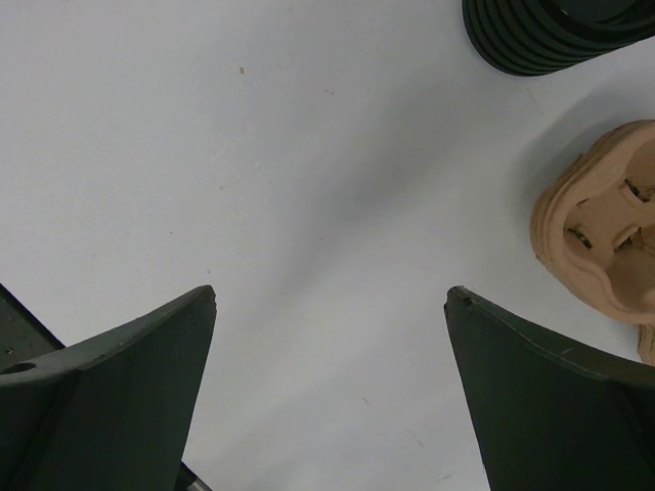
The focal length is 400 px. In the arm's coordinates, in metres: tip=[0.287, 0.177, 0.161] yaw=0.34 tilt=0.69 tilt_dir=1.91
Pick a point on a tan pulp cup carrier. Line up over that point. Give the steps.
Tan pulp cup carrier: pixel (592, 227)
Spot straight below the gripper: (332, 231)
Gap right in the picture ≈ 0.174 m
Gap up in the picture ≈ 0.006 m
Picture right, in the arm's axes = (cos(yaw), sin(yaw)) = (cos(0.34), sin(0.34)) = (0.943, 0.333)
Picture up, in the arm's axes = (-sin(yaw), cos(yaw)) = (-0.333, 0.943)
Move = gap right * picture right + gap up * picture up = 0.174 * (0.943, 0.333) + 0.006 * (-0.333, 0.943) = (0.162, 0.064) m
Target = tip + move = (0.287, 0.177) + (0.162, 0.064) = (0.449, 0.241) m
Distance to move = sqrt(0.162^2 + 0.064^2) = 0.174 m
Lined up before moving (within 0.02 m)? 0.174 >= 0.02, so no
